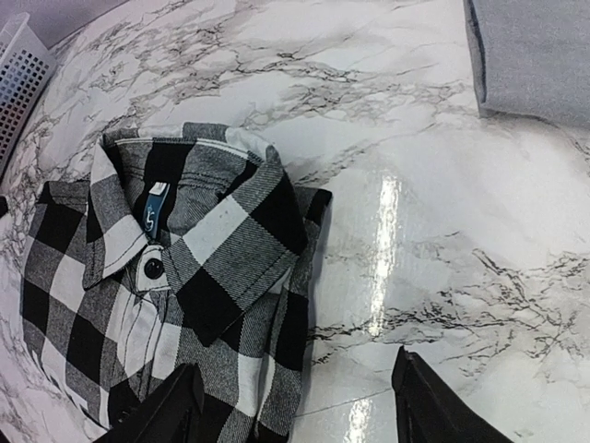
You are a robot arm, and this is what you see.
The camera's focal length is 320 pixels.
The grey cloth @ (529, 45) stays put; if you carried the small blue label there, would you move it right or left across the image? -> right
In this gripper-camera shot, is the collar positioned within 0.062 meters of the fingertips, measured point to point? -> no
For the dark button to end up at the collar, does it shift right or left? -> right
